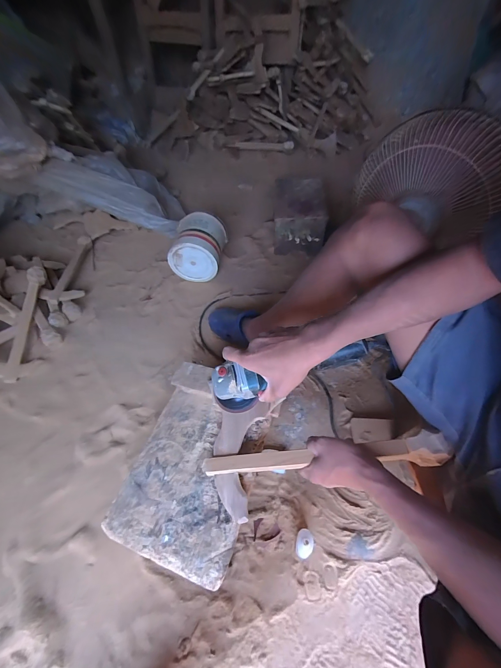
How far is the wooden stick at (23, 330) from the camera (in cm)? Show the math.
Opposite edges: (31, 265), (9, 382)
True span ≈ 37.4 cm
Apparent span = √((31 - 9)² + (382 - 265)²) = 119 px
Focal length ≈ 270 px
Distance = focal length × true span / apparent span = 270 × 37.4 / 119 = 84.9 cm
